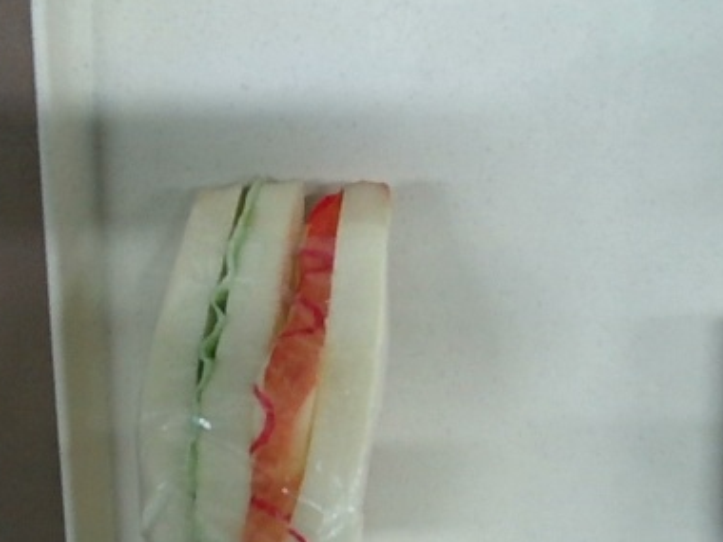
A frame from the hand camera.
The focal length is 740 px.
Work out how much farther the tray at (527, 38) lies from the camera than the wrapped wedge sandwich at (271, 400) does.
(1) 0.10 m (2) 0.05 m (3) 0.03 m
2

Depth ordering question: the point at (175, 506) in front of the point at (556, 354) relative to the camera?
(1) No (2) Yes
2

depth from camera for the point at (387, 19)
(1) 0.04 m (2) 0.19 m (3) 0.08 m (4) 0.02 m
2

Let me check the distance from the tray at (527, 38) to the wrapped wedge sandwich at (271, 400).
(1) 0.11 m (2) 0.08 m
1

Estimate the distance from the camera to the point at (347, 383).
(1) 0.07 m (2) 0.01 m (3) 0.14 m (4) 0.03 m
3

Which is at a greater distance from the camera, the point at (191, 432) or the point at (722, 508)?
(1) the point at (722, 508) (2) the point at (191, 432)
1

